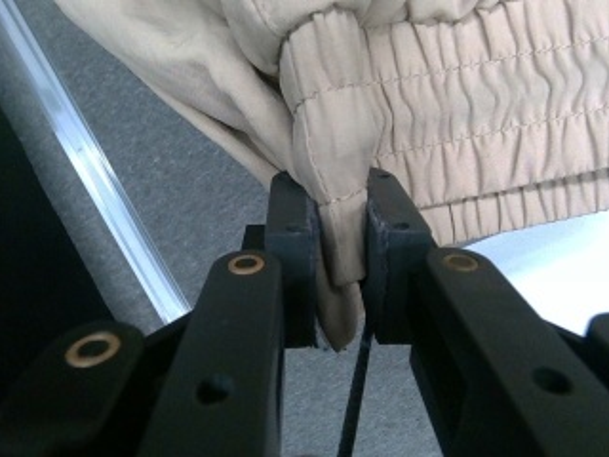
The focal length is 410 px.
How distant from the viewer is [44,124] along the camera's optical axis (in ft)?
3.115

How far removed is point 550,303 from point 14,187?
0.922 metres

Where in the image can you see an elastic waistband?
(514, 86)

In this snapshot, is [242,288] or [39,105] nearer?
[242,288]

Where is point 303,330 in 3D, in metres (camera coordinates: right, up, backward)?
(0.000, -0.022, -0.090)

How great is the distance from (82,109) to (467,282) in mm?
1055

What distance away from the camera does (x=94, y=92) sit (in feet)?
3.055

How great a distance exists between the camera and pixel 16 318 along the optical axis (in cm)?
70.5

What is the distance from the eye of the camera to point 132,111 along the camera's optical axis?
931 millimetres

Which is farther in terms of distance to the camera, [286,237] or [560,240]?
[560,240]

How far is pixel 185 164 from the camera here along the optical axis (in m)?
0.940

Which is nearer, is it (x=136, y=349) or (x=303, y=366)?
(x=136, y=349)

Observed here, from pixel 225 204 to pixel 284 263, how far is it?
0.883m

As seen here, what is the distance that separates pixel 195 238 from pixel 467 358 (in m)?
0.955

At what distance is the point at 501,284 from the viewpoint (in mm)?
73

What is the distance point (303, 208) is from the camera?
9.6 centimetres

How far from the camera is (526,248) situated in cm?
24.0

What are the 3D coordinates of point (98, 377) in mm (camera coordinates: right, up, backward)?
(-28, -20, -56)
